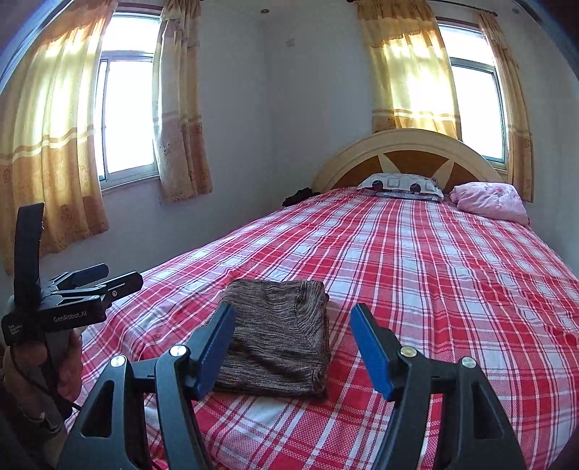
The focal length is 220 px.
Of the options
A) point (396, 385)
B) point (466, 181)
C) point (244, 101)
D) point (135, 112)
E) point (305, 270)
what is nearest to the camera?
point (396, 385)

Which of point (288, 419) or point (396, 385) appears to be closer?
point (396, 385)

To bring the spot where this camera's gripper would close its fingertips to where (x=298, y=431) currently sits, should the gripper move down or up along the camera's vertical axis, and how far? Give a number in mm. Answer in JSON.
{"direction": "down", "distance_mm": 180}

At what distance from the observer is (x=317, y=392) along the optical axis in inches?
9.33

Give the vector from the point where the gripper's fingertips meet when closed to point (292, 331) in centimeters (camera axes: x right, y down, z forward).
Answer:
(-0.2, 9.1, 20.5)

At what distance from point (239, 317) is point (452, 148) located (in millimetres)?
1848

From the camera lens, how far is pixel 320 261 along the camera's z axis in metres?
0.615

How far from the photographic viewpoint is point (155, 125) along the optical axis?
110.4 cm

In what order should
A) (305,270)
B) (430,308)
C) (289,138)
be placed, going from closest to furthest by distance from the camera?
(430,308), (305,270), (289,138)

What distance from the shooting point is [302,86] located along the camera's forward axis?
1.736 metres

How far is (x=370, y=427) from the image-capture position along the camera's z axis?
0.193m

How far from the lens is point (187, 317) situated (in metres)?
0.413

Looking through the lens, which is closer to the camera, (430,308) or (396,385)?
(396,385)

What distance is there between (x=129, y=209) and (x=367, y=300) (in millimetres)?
1398

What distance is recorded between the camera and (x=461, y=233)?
732 mm

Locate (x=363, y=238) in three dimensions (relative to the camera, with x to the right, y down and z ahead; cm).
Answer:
(24.4, -4.1, 75.2)

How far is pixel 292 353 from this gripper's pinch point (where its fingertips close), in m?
0.197

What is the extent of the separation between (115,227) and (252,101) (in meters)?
1.637

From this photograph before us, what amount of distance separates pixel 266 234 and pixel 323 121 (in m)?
1.524

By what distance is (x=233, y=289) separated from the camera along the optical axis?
41.5 centimetres

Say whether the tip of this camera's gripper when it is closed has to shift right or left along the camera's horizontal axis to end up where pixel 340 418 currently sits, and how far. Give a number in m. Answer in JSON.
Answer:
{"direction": "right", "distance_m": 0.057}

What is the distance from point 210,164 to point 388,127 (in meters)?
1.477

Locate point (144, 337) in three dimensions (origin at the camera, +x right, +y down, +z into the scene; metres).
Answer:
(-0.291, 0.171, 0.341)

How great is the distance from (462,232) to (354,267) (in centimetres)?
59.3

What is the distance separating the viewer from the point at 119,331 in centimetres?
35.0

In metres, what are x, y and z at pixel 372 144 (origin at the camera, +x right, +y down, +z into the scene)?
(0.660, -0.886, 1.644)
